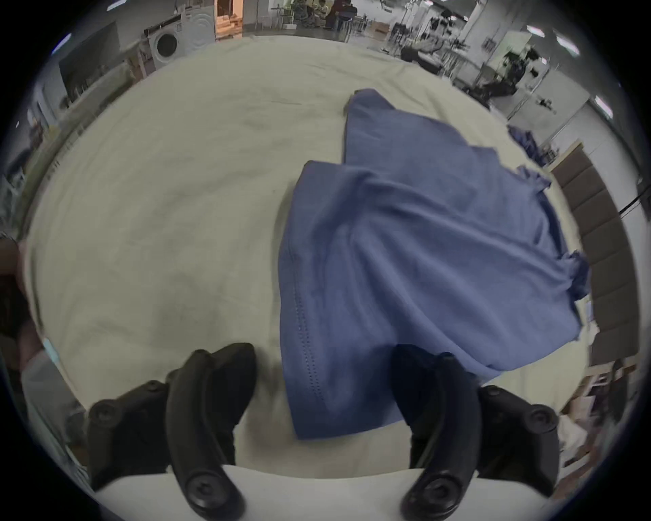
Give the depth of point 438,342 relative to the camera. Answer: 13.9 cm
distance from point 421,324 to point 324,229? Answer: 11.0 cm
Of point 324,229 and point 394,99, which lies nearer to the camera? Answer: point 324,229
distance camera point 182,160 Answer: 12.5 cm
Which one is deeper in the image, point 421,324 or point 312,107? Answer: point 312,107
